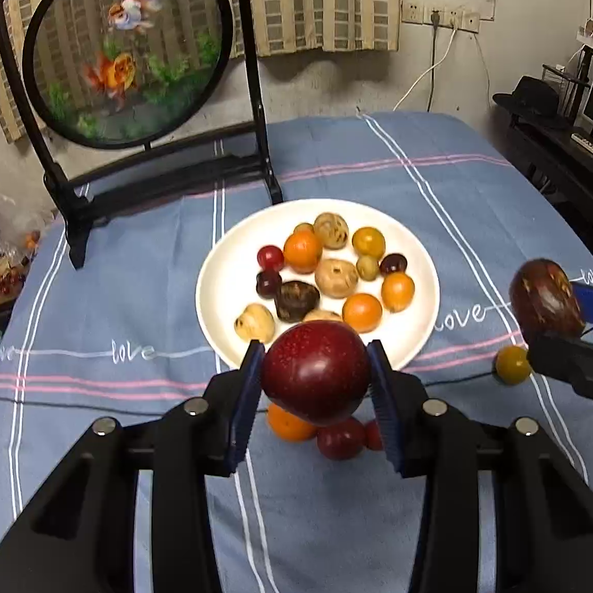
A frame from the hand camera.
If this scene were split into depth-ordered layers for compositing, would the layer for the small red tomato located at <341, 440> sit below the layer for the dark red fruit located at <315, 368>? yes
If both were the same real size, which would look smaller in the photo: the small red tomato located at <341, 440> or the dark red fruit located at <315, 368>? the small red tomato
